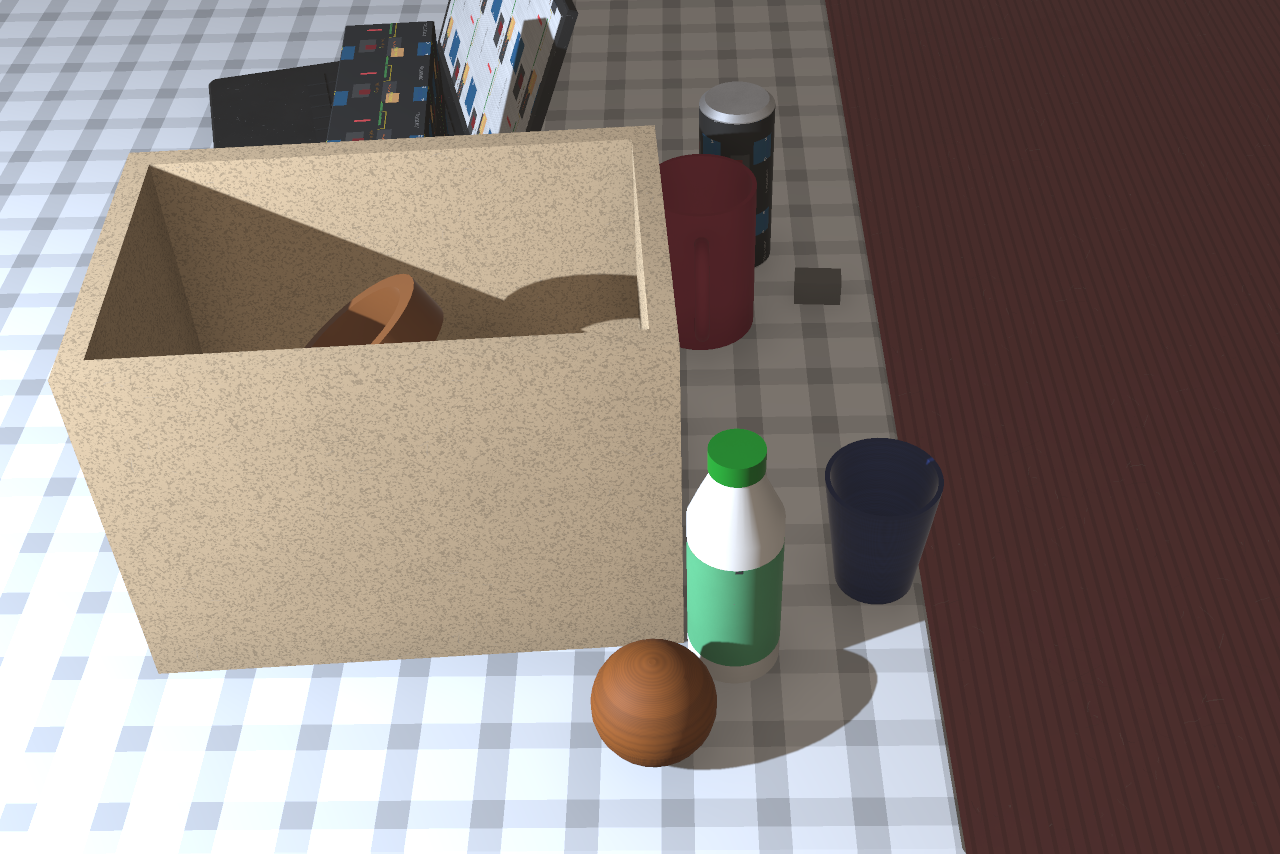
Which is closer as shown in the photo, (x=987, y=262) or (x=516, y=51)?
(x=516, y=51)

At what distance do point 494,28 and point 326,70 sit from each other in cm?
21.5

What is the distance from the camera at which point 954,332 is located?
2.059 metres

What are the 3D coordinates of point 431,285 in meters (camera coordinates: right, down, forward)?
(-0.126, -0.086, 0.934)

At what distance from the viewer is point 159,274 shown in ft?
2.874

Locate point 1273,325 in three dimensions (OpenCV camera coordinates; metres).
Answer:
(0.843, -0.135, 2.051)

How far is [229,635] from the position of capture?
0.859 m

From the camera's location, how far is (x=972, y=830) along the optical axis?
1494mm

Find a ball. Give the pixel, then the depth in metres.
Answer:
(653, 702), 0.778 metres

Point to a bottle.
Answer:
(735, 561)

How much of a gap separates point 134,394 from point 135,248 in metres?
0.129

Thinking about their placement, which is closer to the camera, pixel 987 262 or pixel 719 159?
pixel 719 159

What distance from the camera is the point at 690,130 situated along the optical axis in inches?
50.87

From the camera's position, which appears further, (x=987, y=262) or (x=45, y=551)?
(x=987, y=262)

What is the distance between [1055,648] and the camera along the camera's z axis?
1657 mm

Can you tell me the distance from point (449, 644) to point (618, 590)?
0.104 meters

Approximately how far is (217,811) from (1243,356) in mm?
1592

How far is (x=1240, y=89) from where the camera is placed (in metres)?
2.498

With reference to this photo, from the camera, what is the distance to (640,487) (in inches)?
31.41
